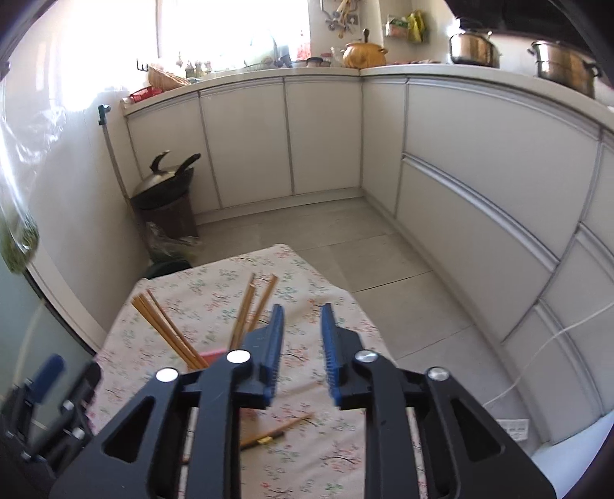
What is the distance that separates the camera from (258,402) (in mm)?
64

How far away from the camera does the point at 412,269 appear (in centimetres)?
89.4

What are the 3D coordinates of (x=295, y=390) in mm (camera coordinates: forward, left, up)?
(329, 12, -215)

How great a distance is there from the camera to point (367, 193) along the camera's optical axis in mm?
1276

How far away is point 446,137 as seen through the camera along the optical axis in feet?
1.893

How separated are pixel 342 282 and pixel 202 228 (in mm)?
839

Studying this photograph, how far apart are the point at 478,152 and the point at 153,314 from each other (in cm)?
79.6

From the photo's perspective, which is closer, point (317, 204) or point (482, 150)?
point (482, 150)

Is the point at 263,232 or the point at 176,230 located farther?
the point at 263,232

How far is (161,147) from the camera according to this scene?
3.024 feet

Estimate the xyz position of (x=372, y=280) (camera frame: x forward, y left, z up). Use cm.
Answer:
(86.6, -26.5, -10.1)

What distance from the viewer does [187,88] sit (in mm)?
780

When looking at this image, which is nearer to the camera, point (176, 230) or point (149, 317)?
point (149, 317)

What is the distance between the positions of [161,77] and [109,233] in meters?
0.756

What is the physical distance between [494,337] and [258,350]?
31.14 inches

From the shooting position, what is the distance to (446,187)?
25.61 inches

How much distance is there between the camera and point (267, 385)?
0.068 m
